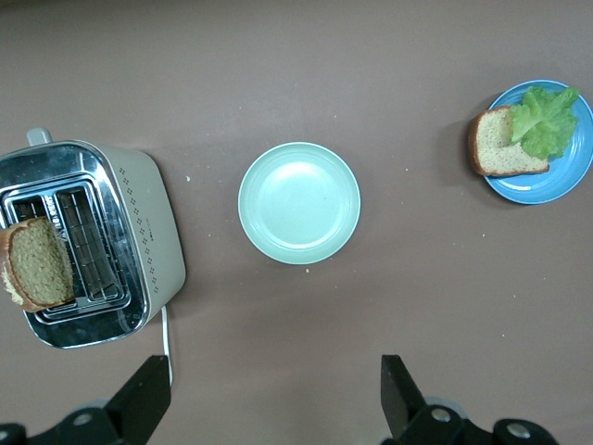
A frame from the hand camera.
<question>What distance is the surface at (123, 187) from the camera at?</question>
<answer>About 438 millimeters.</answer>
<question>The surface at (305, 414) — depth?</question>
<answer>Roughly 663 millimeters from the viewpoint.</answer>
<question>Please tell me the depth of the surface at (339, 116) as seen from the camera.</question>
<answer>Approximately 589 millimeters.</answer>
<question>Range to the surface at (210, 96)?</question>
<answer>It's about 579 millimeters away.</answer>
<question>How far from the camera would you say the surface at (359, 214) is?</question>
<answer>About 614 millimeters.</answer>
